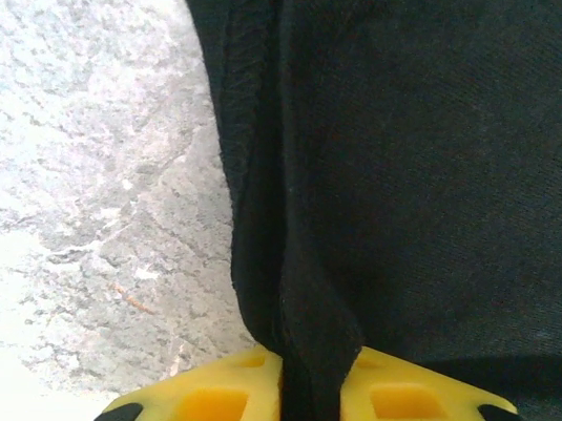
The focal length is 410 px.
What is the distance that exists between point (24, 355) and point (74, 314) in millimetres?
16

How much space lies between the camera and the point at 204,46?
75mm

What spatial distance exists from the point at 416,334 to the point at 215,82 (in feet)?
0.221

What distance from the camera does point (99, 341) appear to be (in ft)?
0.304

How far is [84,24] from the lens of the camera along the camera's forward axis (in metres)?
0.075

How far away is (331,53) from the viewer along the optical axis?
0.074 m

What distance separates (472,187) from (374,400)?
1.80 inches

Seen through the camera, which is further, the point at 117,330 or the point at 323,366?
the point at 117,330

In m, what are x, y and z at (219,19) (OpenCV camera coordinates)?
(-0.011, -0.033, 0.071)

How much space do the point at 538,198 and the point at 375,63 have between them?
0.045 m

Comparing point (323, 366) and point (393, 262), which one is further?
point (393, 262)

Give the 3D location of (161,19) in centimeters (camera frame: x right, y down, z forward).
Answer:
(-2.1, -3.4, 7.5)

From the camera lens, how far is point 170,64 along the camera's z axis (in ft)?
0.252

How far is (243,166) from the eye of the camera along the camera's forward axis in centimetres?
7.6

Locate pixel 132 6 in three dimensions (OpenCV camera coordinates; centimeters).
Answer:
(-2.6, -3.6, 7.4)

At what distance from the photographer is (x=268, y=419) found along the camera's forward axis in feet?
0.198

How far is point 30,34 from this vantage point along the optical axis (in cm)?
7.6

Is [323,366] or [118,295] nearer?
[323,366]

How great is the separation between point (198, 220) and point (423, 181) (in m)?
0.047

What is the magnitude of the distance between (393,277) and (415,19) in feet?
0.166

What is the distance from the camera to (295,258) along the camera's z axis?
70 mm
